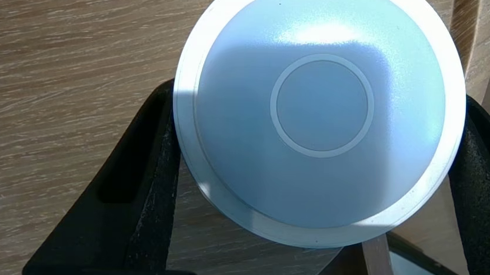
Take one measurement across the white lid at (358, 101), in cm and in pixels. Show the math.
Actual span ≈ 6.8 cm
Opposite edges: (173, 101), (465, 101)
Span in the image = 465 - 173 = 292 px
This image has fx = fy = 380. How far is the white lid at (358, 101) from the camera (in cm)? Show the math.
Depth = focal length · actual span / span in the image = 380 · 6.8 / 292 = 8.8 cm
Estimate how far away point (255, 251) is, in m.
0.150
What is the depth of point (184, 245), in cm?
15.2
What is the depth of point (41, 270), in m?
0.061
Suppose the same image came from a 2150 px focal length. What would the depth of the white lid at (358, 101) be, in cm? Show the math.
Depth = focal length · actual span / span in the image = 2150 · 6.8 / 292 = 50.1 cm
